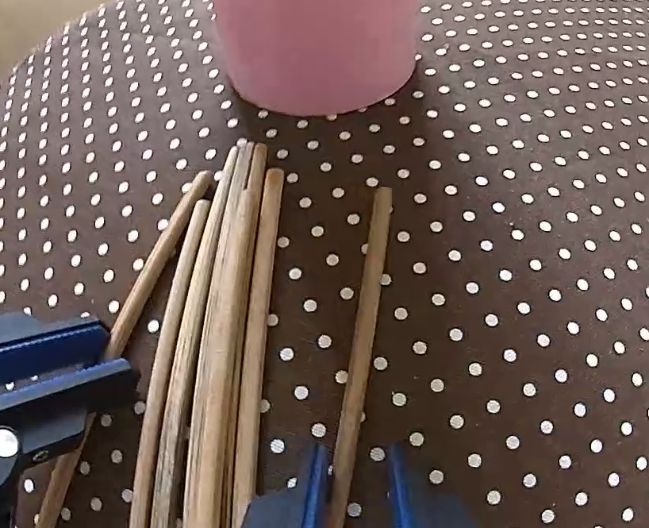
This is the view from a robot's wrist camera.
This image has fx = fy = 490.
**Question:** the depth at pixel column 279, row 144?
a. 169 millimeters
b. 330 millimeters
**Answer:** a.

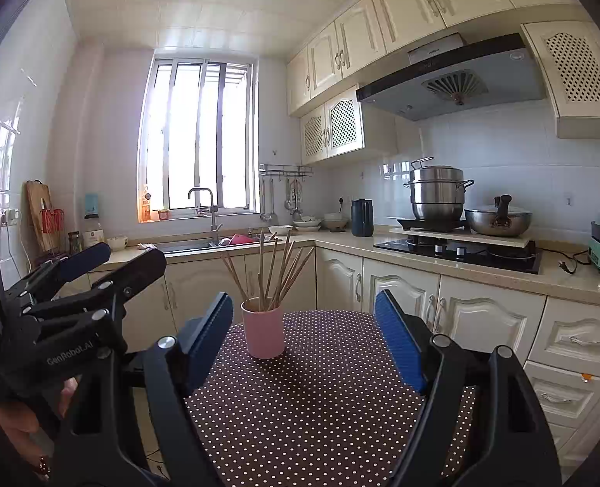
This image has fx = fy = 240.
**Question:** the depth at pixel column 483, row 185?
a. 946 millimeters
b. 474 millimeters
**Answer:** a.

